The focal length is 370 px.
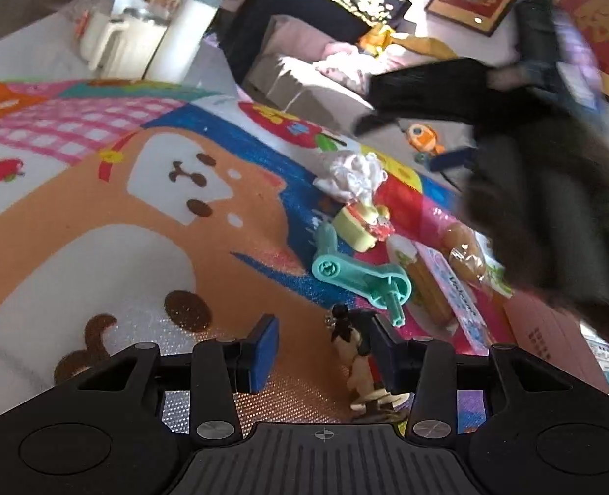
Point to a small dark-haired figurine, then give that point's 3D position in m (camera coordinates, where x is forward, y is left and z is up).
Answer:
(356, 367), at (0.161, -0.023, -0.055)

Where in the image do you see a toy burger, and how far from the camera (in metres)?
(363, 224), 0.291 metres

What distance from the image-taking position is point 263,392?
0.463ft

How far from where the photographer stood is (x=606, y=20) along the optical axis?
1.05 meters

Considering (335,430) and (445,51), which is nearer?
(335,430)

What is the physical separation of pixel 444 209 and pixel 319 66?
1.55 m

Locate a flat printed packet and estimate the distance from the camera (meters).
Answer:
(445, 288), 0.270 meters

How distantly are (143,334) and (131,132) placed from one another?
17.7 cm

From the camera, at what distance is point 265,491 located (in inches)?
1.86

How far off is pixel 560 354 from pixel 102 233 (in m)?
0.36

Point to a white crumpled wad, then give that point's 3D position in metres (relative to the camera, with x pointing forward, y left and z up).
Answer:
[353, 172], at (0.347, -0.047, 0.072)

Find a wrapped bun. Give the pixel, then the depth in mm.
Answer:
(465, 248), 350 mm

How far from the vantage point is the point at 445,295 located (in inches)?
10.26

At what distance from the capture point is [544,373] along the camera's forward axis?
2.88 inches

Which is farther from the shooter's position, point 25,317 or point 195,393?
point 25,317

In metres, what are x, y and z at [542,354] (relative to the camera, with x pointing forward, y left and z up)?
(0.287, -0.225, -0.105)

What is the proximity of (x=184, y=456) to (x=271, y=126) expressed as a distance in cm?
37.7

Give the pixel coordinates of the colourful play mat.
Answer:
[76,213]

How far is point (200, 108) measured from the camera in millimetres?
343

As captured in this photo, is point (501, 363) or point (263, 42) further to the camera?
point (263, 42)

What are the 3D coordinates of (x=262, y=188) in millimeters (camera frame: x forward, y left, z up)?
(275, 32, 44)

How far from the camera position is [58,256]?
13.0cm

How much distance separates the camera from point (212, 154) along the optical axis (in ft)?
0.89
